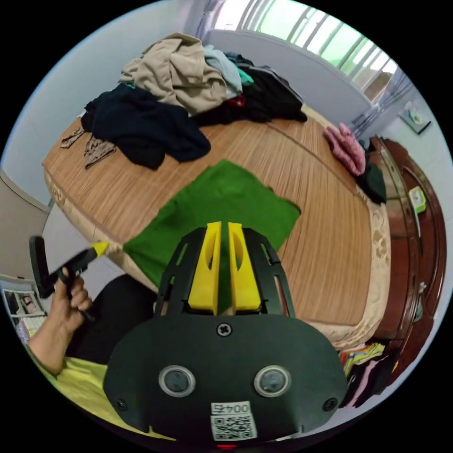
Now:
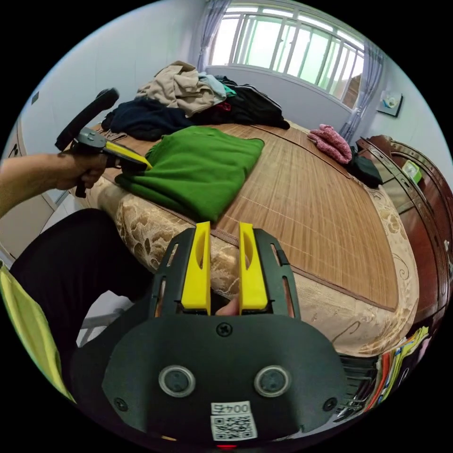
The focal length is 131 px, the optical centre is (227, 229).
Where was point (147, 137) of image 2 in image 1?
[144, 161]
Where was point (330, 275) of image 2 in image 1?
[308, 316]
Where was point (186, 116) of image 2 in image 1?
[189, 115]
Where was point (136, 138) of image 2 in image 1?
[130, 159]
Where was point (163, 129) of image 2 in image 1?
[162, 147]
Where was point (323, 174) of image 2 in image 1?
[333, 203]
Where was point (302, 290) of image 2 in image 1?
hidden
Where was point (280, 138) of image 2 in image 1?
[297, 145]
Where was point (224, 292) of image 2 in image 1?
hidden
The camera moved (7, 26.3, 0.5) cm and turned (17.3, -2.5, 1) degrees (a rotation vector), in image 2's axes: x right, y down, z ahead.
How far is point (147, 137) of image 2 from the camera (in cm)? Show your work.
In image 1: (144, 161)
Lens distortion: too large to triangulate
Depth by eye ≈ 37.5 cm
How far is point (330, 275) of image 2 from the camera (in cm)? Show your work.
In image 1: (308, 316)
Lens distortion: too large to triangulate
Depth by eye ≈ 20.6 cm
